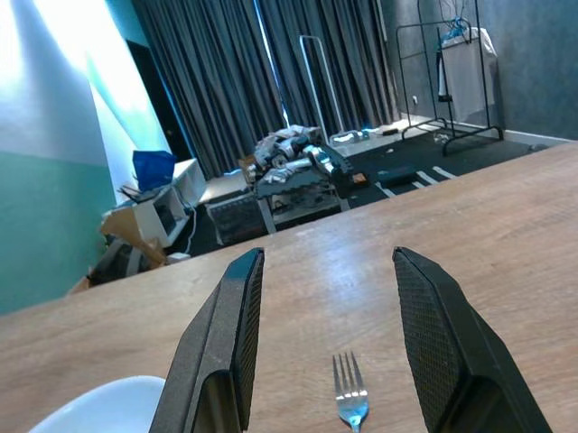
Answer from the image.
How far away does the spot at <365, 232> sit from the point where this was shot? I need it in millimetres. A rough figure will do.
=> 532
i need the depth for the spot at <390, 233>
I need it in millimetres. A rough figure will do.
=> 505
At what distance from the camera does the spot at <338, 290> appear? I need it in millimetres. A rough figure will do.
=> 408
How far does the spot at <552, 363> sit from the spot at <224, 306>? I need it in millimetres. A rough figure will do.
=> 270
